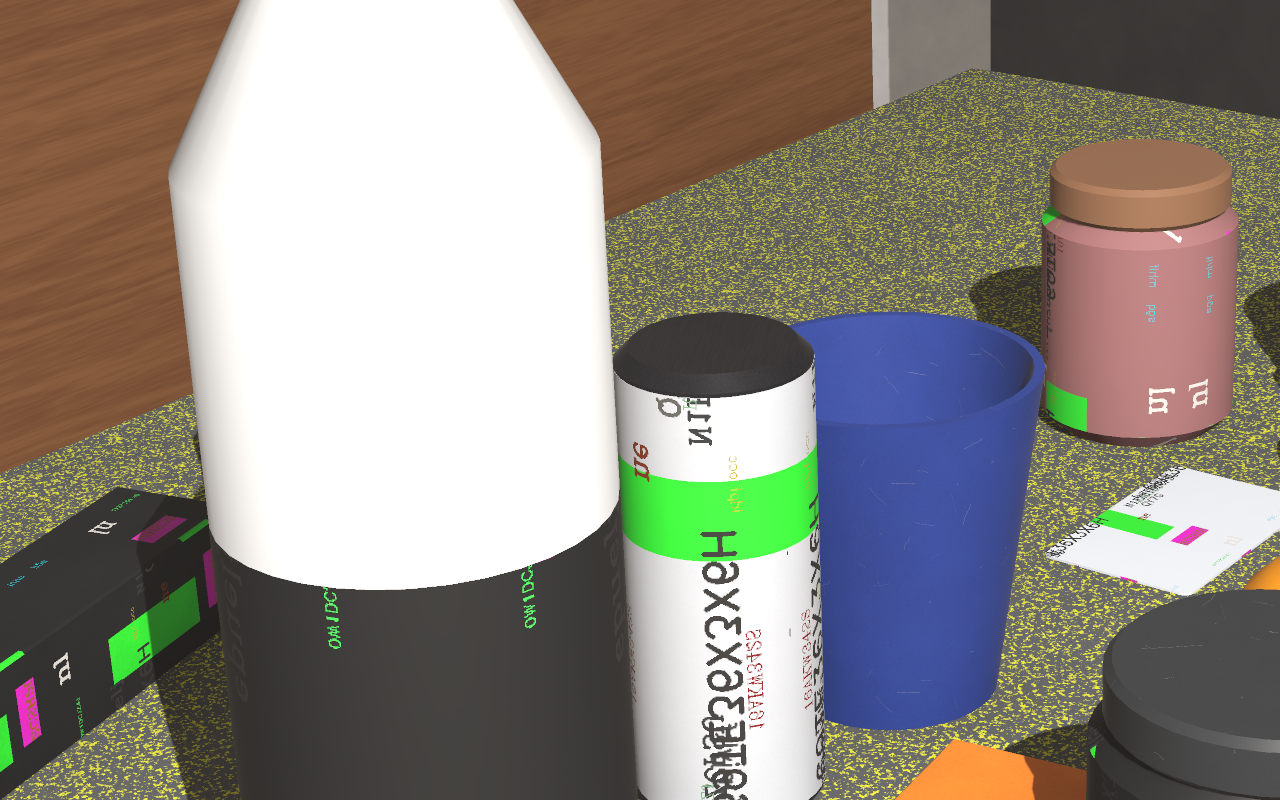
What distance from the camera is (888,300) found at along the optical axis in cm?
115.3

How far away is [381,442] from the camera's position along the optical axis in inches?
21.94

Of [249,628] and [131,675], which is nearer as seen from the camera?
[249,628]

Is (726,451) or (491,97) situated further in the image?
(726,451)

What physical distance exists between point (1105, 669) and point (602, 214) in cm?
16.5

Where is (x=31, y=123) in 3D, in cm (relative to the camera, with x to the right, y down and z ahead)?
(-23.5, -10.7, 110.0)

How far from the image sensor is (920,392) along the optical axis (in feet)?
2.813

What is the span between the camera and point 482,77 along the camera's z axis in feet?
1.806

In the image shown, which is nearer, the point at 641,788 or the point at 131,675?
the point at 641,788

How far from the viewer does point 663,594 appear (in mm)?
751

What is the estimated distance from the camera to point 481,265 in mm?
549

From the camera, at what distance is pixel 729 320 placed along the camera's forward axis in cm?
76.1

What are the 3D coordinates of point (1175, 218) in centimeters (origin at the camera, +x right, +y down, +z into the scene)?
(18.2, -6.2, 96.9)

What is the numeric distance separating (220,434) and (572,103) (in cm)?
9.8

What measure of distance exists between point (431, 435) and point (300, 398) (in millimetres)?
27

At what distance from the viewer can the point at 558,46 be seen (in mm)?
1325

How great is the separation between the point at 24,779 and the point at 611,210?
61.8 centimetres
